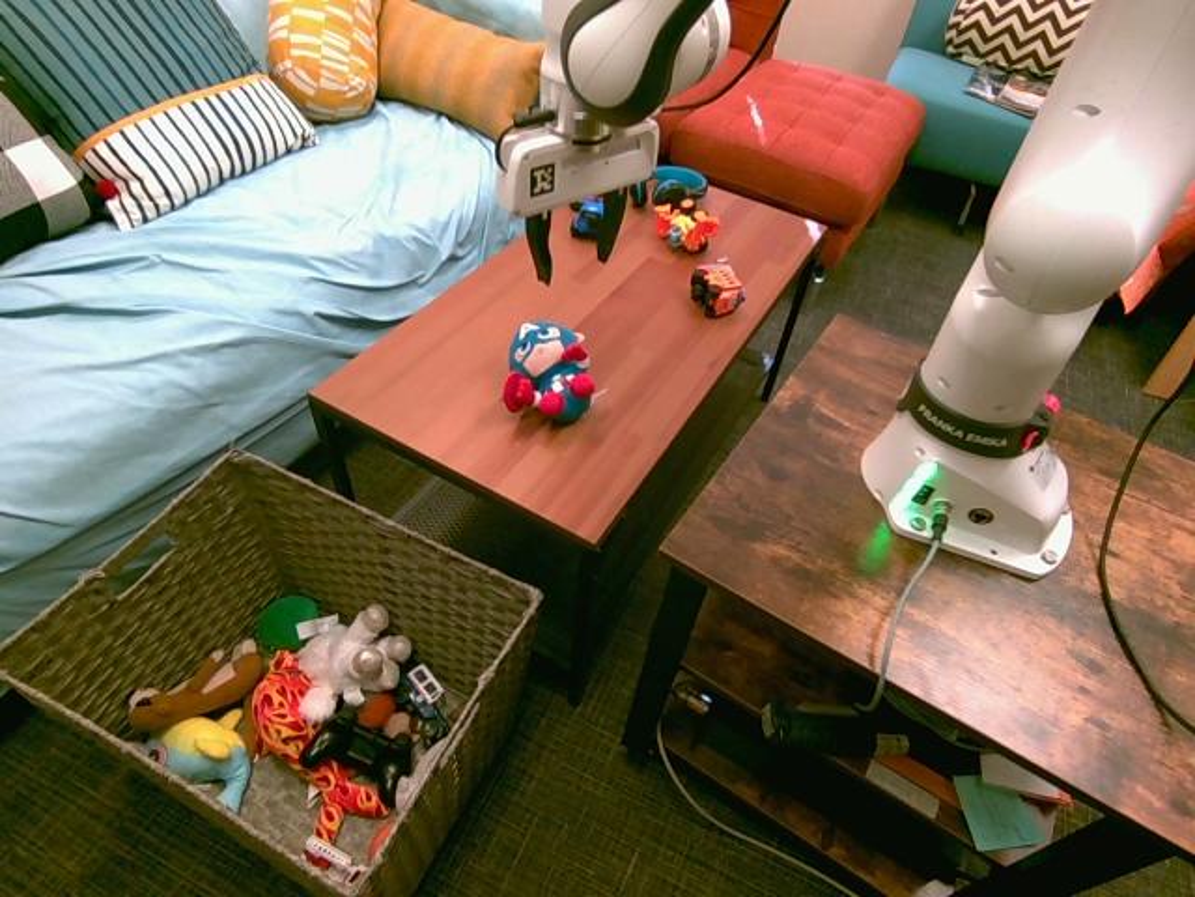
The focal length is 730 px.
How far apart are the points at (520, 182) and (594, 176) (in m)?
0.098
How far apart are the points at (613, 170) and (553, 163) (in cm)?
8.3
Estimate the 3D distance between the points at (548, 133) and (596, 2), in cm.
18.2
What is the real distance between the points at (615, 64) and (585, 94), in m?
0.037
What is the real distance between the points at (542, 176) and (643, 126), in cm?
12.8
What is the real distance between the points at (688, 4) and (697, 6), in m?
0.007
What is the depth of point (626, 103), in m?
0.587
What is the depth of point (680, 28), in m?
0.546
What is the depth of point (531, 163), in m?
0.723
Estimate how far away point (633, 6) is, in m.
0.545
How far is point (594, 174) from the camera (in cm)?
78.5
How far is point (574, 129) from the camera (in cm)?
72.0
